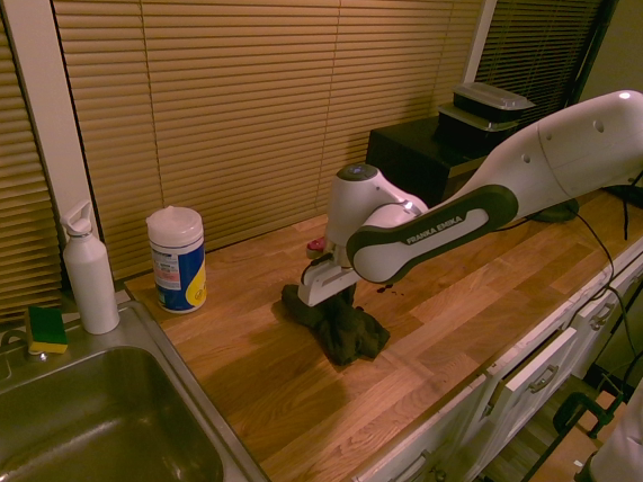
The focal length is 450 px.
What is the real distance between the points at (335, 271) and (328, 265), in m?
0.018
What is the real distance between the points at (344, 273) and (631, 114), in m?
0.495
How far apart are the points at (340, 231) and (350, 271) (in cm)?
11.6
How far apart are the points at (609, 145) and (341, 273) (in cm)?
46.5
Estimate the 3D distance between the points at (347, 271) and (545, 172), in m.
0.398
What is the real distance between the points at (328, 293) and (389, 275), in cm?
20.5
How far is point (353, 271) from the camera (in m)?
0.864
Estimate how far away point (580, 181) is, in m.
0.539
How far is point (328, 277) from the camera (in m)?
0.820
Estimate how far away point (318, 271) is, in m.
0.804
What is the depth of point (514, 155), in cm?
56.6
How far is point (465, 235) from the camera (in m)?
0.596
